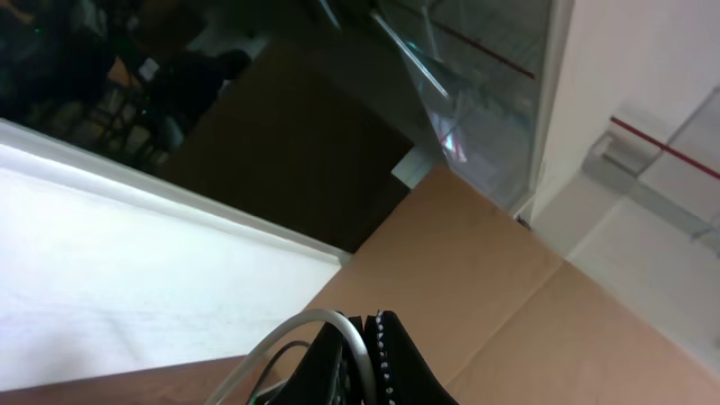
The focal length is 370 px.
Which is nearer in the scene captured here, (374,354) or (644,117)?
(374,354)

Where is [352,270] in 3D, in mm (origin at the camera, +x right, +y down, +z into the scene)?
(-29, 196, 1059)

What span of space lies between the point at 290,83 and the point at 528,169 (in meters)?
1.749

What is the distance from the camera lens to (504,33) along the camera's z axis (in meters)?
2.743

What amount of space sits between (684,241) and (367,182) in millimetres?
3375

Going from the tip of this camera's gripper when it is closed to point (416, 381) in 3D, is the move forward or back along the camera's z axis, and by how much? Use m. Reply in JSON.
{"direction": "back", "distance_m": 0.034}

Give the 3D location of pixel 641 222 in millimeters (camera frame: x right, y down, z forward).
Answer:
(2452, 170, 3177)

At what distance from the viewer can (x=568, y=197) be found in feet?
11.289

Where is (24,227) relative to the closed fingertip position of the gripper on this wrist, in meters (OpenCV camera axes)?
(-0.376, -0.006, 0.307)

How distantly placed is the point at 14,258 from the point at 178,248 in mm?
197

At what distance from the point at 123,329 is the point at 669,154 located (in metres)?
3.486

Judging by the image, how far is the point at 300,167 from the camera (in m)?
1.092

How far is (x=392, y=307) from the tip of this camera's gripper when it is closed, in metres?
0.931

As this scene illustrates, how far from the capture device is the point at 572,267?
2.839 ft

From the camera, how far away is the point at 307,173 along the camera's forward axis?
1.078m

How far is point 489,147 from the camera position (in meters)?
3.281

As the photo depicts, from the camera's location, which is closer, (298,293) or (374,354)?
(374,354)

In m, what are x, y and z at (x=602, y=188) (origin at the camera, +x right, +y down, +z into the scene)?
(2.215, -0.133, 3.348)

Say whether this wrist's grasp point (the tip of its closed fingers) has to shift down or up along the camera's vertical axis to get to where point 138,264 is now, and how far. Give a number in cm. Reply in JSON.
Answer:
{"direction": "down", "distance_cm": 6.0}

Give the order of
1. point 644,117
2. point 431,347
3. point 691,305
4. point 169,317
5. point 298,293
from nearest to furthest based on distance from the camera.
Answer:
point 169,317
point 431,347
point 298,293
point 644,117
point 691,305

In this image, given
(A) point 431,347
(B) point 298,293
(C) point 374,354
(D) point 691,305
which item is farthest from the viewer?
(D) point 691,305

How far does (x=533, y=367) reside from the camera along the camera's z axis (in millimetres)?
840

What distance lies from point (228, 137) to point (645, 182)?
3444 mm

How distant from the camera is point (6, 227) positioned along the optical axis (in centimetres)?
39.1

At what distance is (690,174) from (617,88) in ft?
4.038

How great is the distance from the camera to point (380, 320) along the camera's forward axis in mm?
86

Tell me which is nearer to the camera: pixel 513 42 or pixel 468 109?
pixel 513 42
